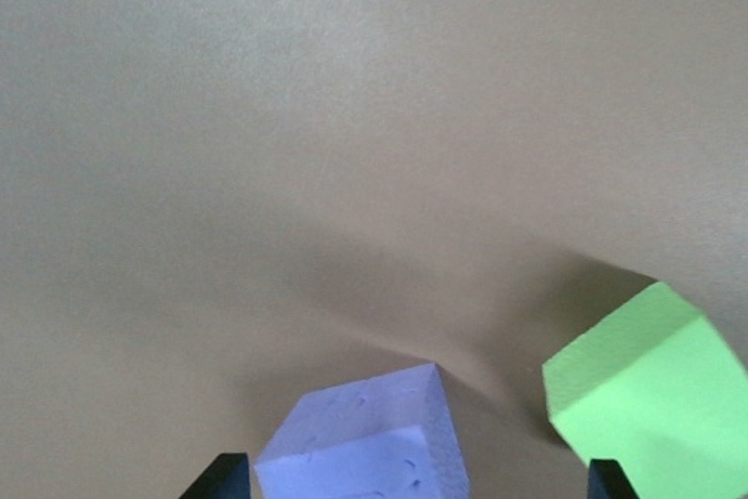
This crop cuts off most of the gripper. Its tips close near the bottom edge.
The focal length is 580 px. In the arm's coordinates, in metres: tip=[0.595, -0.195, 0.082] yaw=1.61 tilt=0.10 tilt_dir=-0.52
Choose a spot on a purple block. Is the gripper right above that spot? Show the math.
Purple block: pixel (359, 471)
Spot straight below the gripper: (430, 435)
Offset right in the image ≈ -0.023 m
Offset up in the image ≈ -0.011 m
Image right, in the arm's axes = (cos(yaw), sin(yaw)) = (cos(1.61), sin(1.61)) = (-0.039, 0.999)
Image up, in the arm's axes = (-sin(yaw), cos(yaw)) = (-0.999, -0.039)
Move = offset right × image right + offset up × image up = -0.023 × (-0.039, 0.999) + (-0.011) × (-0.999, -0.039) = (0.012, -0.023) m
Target = tip + move = (0.595, -0.195) + (0.012, -0.023) = (0.607, -0.218) m
Length of the move = √(0.012² + (-0.023)²) = 0.026 m
Lined up (within 0.02 m)? 0.026 ≥ 0.02, so no
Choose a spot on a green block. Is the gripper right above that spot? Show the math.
Green block: pixel (650, 392)
Spot straight below the gripper: (430, 435)
Offset right in the image ≈ 0.073 m
Offset up in the image ≈ 0.017 m
Image right, in the arm's axes = (cos(yaw), sin(yaw)) = (cos(1.61), sin(1.61)) = (-0.039, 0.999)
Image up, in the arm's axes = (-sin(yaw), cos(yaw)) = (-0.999, -0.039)
Move = offset right × image right + offset up × image up = 0.073 × (-0.039, 0.999) + 0.017 × (-0.999, -0.039) = (-0.020, 0.072) m
Target = tip + move = (0.595, -0.195) + (-0.020, 0.072) = (0.575, -0.123) m
Length of the move = √((-0.020)² + 0.072²) = 0.075 m
Lined up (within 0.02 m)? 0.075 ≥ 0.02, so no
